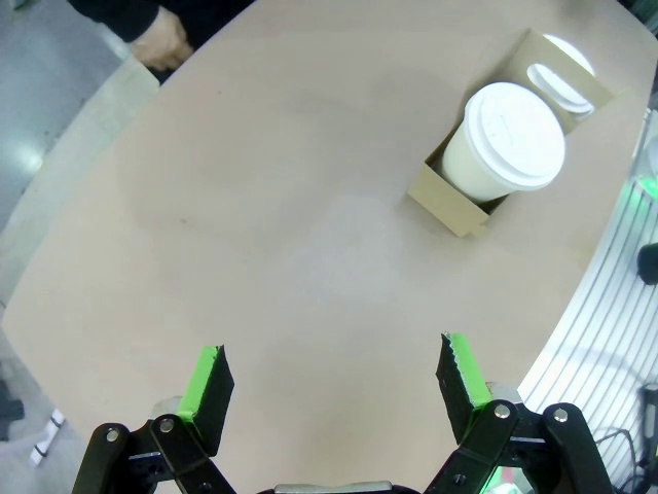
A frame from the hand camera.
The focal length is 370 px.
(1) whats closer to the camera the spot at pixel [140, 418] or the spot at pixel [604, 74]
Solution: spot at pixel [140, 418]
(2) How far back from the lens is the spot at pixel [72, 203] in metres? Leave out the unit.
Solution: 0.432
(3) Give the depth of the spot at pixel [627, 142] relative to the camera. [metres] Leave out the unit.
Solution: 0.436
